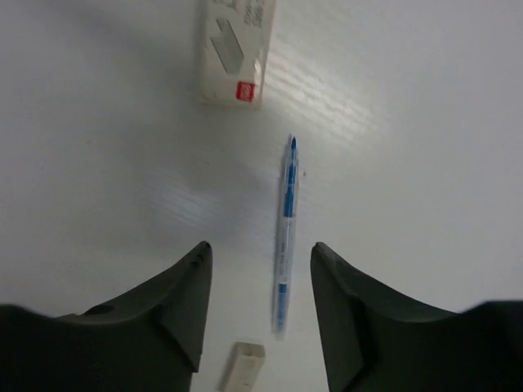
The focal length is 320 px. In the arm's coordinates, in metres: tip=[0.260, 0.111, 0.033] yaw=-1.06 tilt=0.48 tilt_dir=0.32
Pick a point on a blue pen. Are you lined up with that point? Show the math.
Blue pen: at (285, 221)
Going straight down, the gripper lands at: (253, 208)
Offset right in the image ≈ 0.019 m
Offset up in the image ≈ -0.009 m
Image right, in the arm's axes = (cos(yaw), sin(yaw)) = (cos(-1.06), sin(-1.06)) = (0.489, -0.872)
Image up, in the arm's axes = (-sin(yaw), cos(yaw)) = (0.872, 0.489)
Move = offset right × image right + offset up × image up = 0.019 × (0.489, -0.872) + (-0.009) × (0.872, 0.489) = (0.001, -0.021) m
Goal = tip + move = (0.260, 0.111) + (0.001, -0.021) = (0.261, 0.090) m
Distance to move = √(0.001² + (-0.021)²) = 0.021 m
Lined up (within 0.02 m)? 0.021 ≥ 0.02, so no
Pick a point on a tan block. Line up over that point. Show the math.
Tan block: at (243, 366)
Going straight down, the gripper lands at: (253, 208)
Offset right in the image ≈ -0.011 m
Offset up in the image ≈ -0.127 m
Image right, in the arm's axes = (cos(yaw), sin(yaw)) = (cos(-1.06), sin(-1.06)) = (0.489, -0.872)
Image up, in the arm's axes = (-sin(yaw), cos(yaw)) = (0.872, 0.489)
Move = offset right × image right + offset up × image up = -0.011 × (0.489, -0.872) + (-0.127) × (0.872, 0.489) = (-0.116, -0.053) m
Goal = tip + move = (0.260, 0.111) + (-0.116, -0.053) = (0.144, 0.058) m
Distance to move = √((-0.116)² + (-0.053)²) = 0.128 m
Lined up already (within 0.02 m)? 0.128 ≥ 0.02, so no
